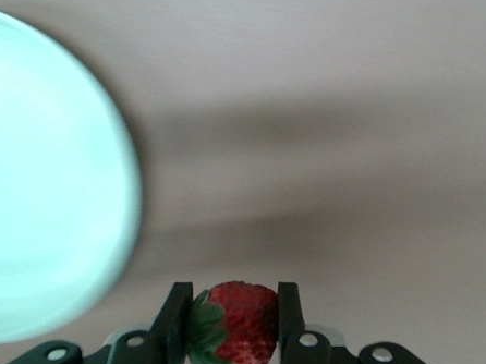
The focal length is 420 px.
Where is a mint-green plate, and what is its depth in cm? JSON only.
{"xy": [24, 172], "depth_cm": 25.1}
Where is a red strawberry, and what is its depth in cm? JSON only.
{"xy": [232, 322], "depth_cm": 13.3}
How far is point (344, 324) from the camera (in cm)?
27.5
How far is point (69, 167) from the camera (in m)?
0.249
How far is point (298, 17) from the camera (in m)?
0.236
